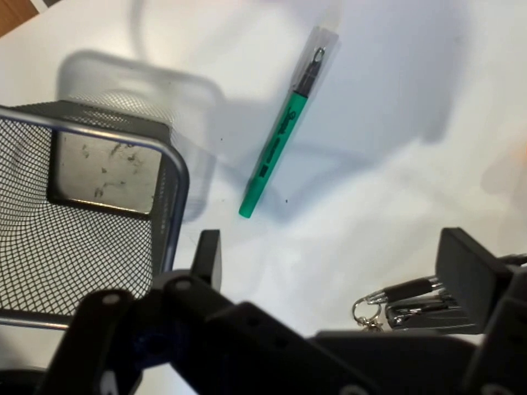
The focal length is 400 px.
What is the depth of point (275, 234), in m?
0.303
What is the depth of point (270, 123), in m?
0.272
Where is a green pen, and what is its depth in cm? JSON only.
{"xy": [291, 113], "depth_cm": 26.4}
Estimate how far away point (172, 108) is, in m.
0.261
